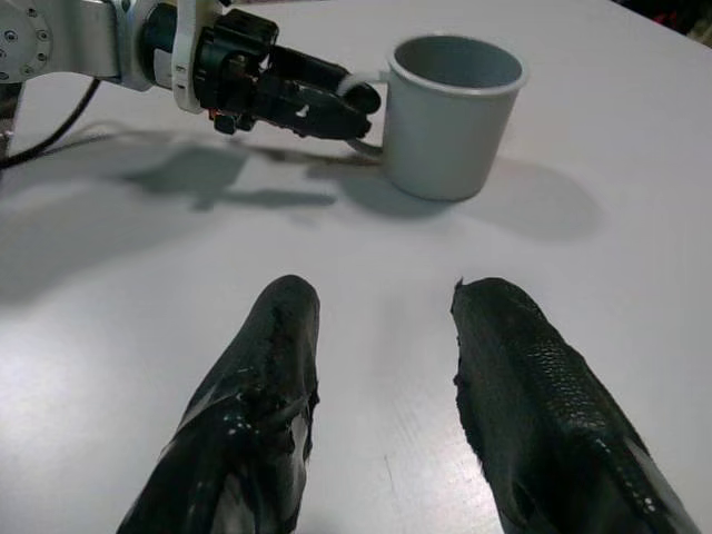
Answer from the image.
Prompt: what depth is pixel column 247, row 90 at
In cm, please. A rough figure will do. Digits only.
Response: 25

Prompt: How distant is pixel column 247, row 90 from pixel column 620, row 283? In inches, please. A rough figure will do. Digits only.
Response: 9

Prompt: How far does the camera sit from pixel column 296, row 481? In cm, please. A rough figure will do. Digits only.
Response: 7

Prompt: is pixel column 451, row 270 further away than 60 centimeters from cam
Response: no

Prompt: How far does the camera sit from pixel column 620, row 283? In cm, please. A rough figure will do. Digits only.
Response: 26

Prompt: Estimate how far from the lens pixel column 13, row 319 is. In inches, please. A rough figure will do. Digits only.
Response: 9

